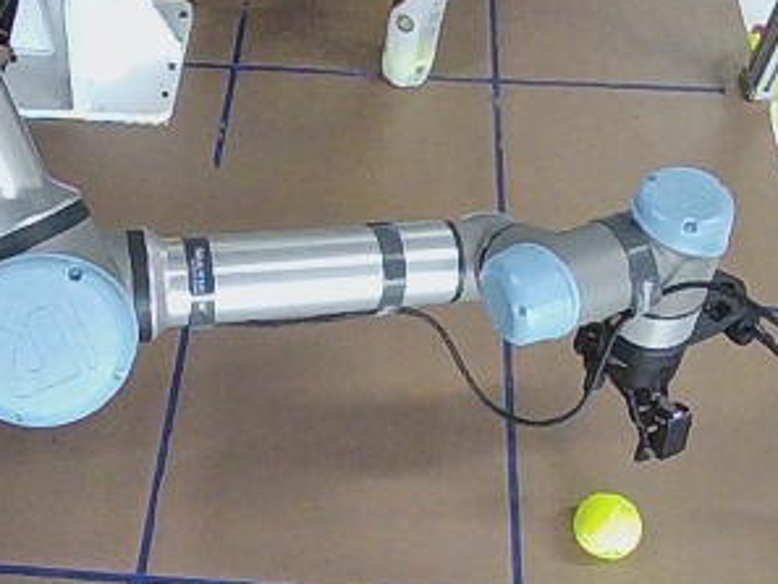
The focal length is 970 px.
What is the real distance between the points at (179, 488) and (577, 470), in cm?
45.1
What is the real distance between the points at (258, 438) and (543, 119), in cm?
66.2
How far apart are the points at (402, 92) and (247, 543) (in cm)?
72.8
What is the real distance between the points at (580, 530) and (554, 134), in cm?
61.8
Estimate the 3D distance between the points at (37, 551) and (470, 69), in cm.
93.8
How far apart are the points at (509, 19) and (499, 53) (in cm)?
8.9
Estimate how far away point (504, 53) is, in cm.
150.4
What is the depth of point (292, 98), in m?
1.45
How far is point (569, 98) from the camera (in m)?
1.45
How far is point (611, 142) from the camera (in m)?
1.40
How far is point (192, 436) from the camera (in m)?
1.12
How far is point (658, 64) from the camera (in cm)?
149.7
